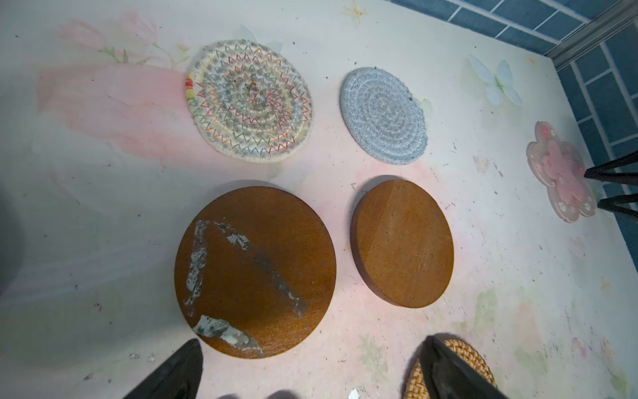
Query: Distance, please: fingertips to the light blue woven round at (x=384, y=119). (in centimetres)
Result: 22 centimeters
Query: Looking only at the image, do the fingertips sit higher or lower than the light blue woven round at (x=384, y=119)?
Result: lower
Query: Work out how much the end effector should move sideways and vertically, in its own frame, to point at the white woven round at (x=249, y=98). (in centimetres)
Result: left 5 centimeters, up 9 centimeters
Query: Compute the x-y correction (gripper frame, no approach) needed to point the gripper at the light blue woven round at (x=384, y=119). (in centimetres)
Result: right 8 centimeters, up 7 centimeters
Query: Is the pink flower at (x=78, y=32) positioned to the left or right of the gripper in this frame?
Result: left
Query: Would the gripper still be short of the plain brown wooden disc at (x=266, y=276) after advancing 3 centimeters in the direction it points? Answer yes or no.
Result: yes
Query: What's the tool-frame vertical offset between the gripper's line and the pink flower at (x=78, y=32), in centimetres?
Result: up 12 centimeters
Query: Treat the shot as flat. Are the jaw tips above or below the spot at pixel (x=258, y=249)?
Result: below
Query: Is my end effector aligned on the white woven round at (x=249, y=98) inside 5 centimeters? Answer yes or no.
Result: no
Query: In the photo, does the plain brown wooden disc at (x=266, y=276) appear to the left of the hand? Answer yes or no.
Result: yes
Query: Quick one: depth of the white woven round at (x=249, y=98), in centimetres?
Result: 19 centimeters
